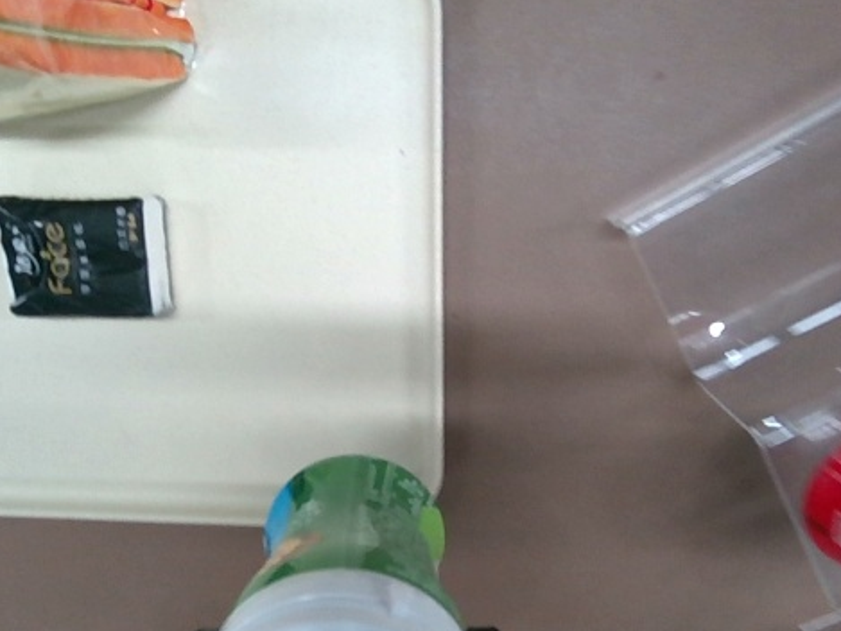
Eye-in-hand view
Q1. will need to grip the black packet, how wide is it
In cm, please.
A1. Around 7.1cm.

